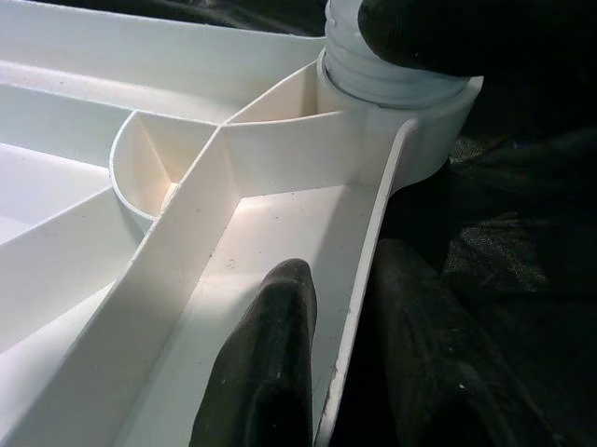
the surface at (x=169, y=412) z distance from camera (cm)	10.8
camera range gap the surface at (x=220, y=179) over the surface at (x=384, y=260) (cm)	6.2
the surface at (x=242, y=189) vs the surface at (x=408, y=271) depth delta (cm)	8.3
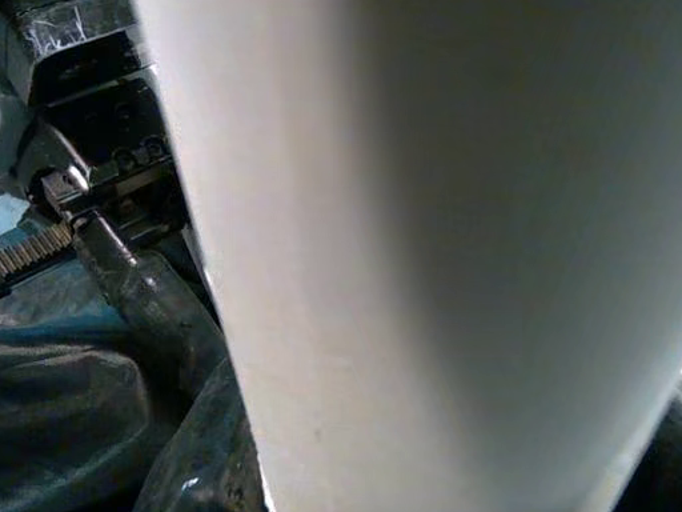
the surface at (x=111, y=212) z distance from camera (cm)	13.4
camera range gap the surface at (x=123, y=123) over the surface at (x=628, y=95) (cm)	7.9
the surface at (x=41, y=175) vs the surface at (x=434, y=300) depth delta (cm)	7.4
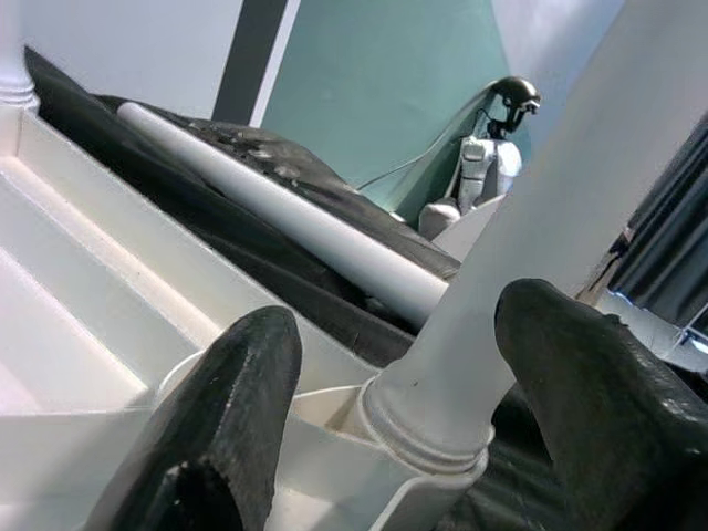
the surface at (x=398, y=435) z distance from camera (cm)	16.4
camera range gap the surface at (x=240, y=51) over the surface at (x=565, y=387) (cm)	76.7
